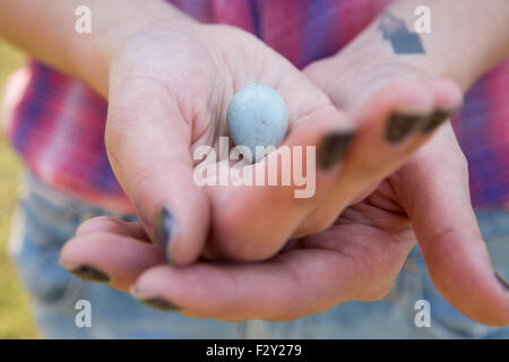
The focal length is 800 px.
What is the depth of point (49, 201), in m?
0.251
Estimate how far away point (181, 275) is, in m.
0.157
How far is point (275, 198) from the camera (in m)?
0.154
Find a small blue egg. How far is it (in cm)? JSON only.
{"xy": [257, 118], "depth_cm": 21.9}
